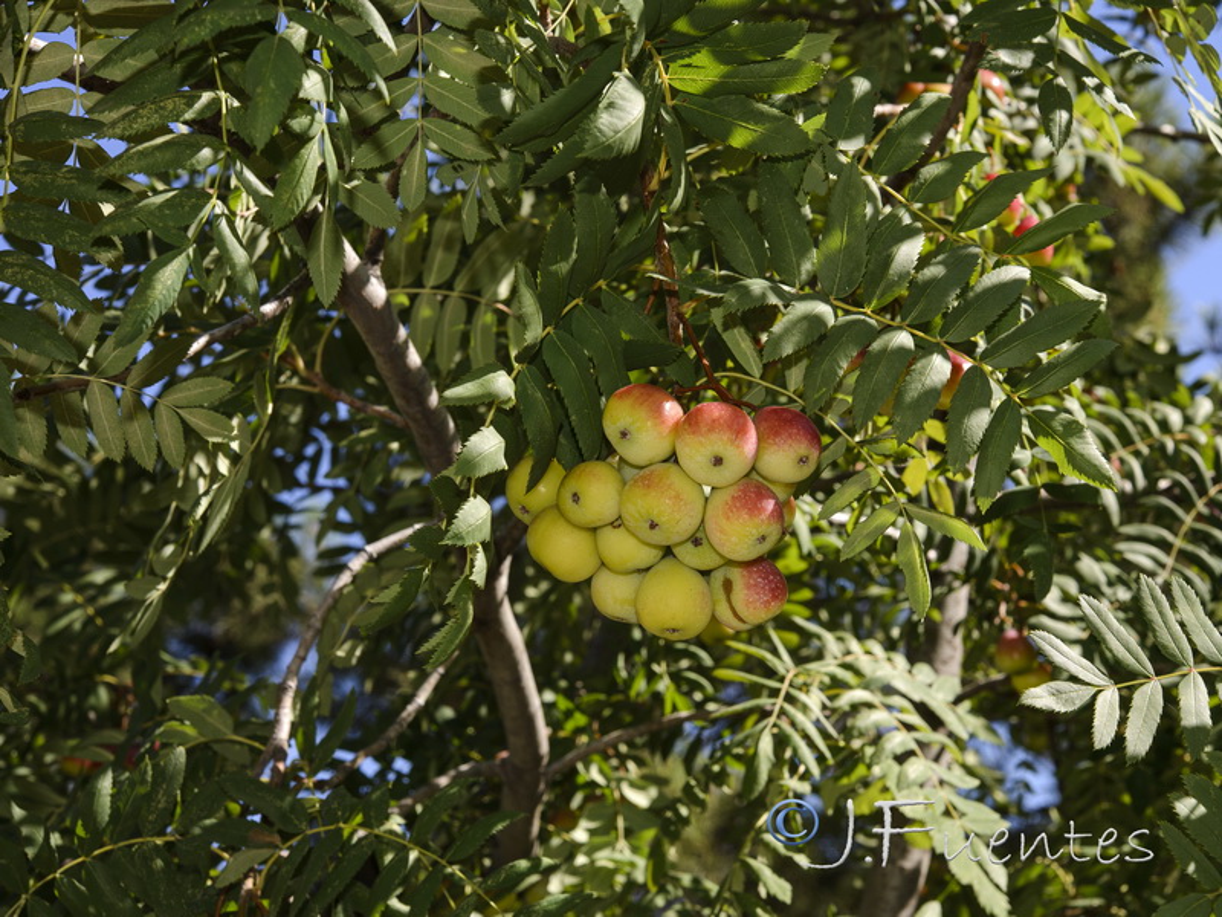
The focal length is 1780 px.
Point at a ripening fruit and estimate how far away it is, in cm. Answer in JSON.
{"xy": [642, 424], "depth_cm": 58.8}
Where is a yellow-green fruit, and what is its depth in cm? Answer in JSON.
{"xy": [674, 601], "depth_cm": 60.9}
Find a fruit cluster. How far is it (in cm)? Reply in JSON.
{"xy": [674, 512], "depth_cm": 59.0}
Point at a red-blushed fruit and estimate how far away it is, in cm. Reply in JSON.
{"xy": [715, 443], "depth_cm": 58.0}
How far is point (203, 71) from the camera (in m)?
0.573
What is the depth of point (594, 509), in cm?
59.6
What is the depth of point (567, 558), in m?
0.614
